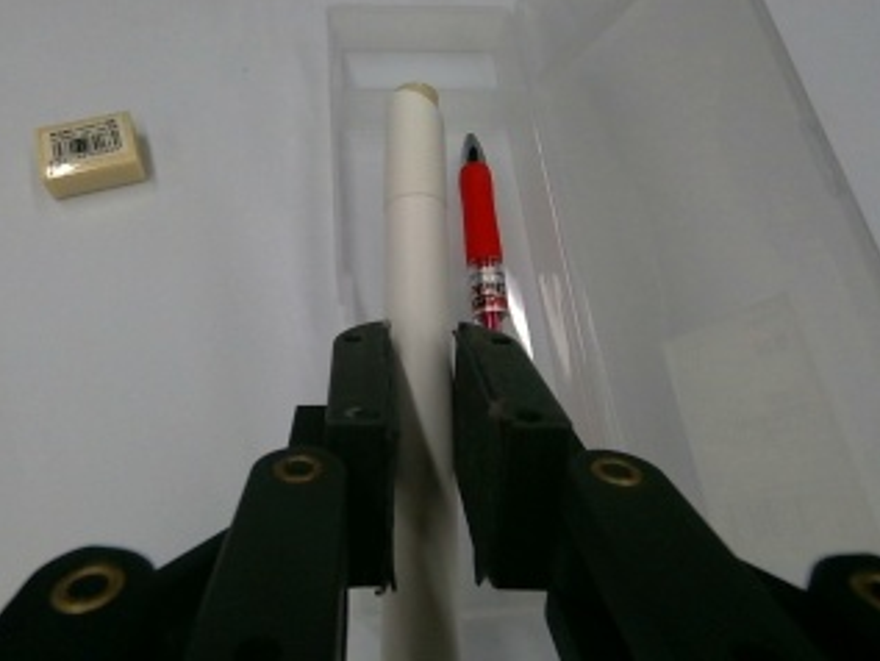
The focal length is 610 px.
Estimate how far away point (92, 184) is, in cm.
20.8
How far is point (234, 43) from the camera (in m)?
0.244
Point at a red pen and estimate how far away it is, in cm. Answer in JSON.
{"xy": [481, 231], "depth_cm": 20.1}
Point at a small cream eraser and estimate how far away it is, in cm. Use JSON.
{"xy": [90, 151], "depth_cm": 20.4}
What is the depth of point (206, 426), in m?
0.181
